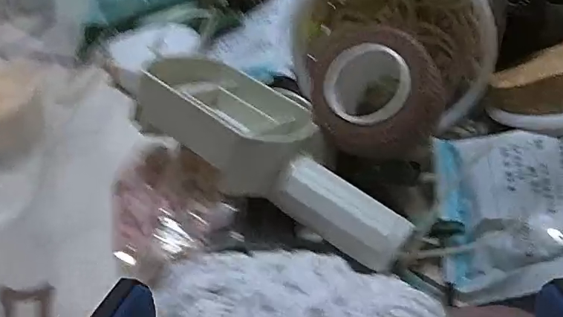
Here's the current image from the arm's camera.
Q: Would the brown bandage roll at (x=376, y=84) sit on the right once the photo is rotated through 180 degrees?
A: no
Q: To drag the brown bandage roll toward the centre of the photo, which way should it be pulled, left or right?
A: left
